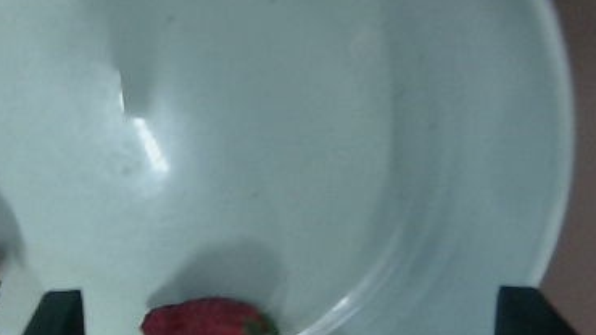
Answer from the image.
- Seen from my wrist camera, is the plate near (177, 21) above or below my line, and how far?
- Offset is 6.0 cm up.
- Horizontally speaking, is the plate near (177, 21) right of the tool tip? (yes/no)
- No.
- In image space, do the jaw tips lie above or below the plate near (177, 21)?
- In the shot, the jaw tips are below the plate near (177, 21).
